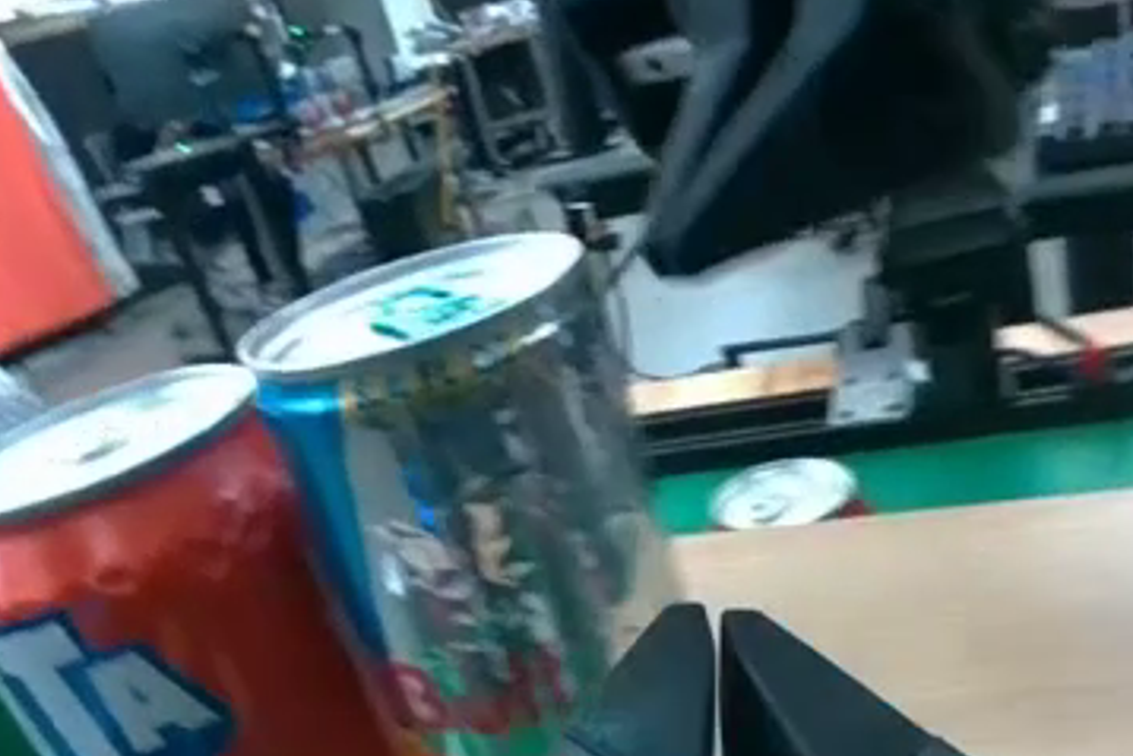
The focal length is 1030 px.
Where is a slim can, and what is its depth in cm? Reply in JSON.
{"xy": [438, 368], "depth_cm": 13.4}
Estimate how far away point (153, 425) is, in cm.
17.0
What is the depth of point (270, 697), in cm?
16.9
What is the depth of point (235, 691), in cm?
16.5
